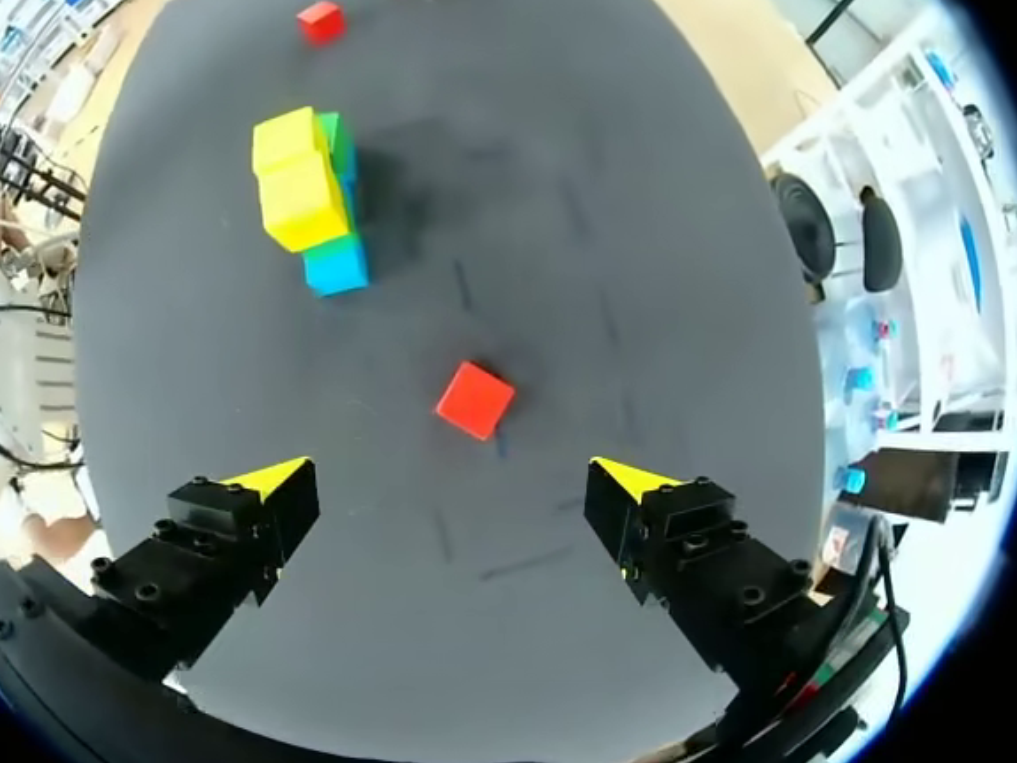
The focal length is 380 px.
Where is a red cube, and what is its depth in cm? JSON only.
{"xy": [475, 402], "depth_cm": 18.5}
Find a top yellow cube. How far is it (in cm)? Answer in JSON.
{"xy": [286, 137], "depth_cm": 13.8}
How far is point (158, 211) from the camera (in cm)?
22.7
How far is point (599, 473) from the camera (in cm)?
9.5
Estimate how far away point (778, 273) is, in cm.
22.7
